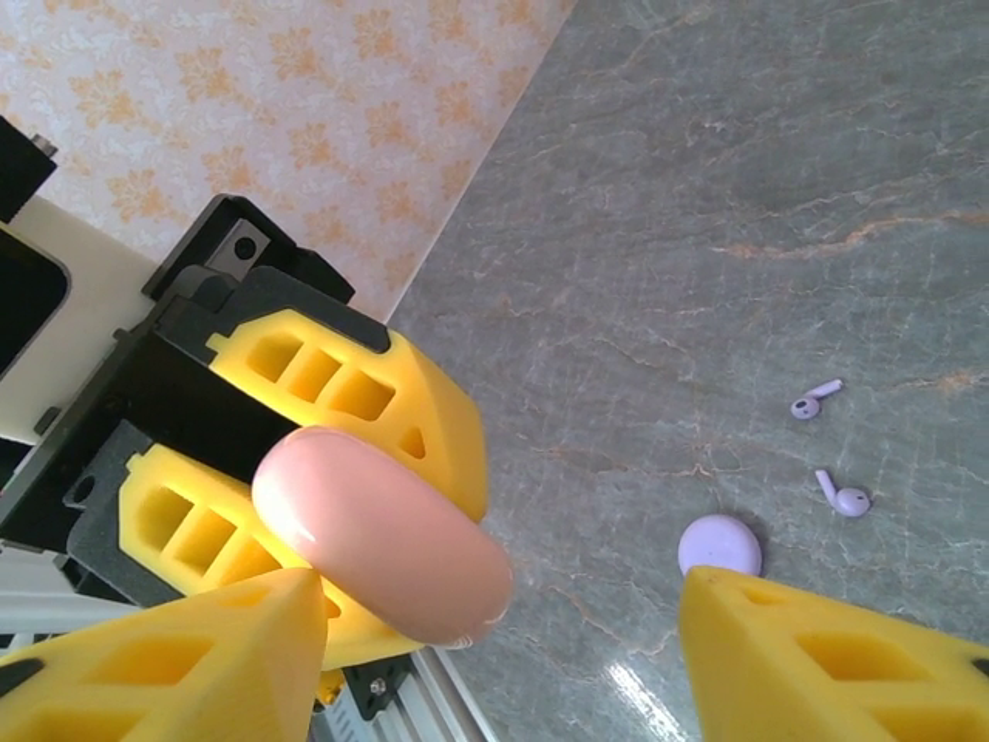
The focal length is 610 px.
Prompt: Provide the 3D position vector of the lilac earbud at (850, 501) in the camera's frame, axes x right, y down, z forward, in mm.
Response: (192, 74, 328)

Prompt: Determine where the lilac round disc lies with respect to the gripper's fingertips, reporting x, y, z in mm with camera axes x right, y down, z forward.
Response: (130, 70, 269)

